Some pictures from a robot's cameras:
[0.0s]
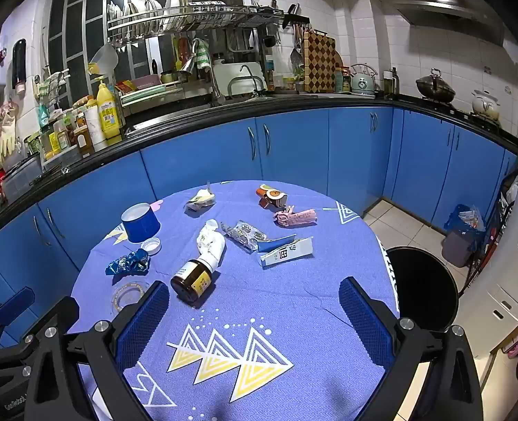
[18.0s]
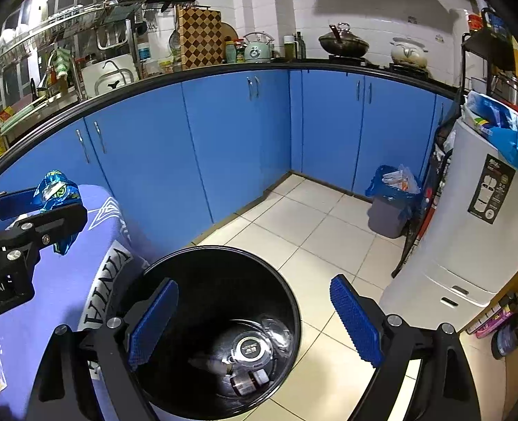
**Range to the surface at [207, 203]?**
0.970 m

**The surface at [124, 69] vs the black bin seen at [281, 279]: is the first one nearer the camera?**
no

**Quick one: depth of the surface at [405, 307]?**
0.505 m

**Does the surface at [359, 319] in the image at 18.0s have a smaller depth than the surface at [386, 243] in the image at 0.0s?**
yes

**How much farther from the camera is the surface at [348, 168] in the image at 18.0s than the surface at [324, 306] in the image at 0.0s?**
0.910 m

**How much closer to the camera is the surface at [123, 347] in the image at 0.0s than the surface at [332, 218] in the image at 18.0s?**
1.047 m

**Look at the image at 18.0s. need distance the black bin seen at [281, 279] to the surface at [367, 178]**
1.079 m

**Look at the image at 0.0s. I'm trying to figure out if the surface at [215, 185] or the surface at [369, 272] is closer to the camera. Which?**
the surface at [369, 272]

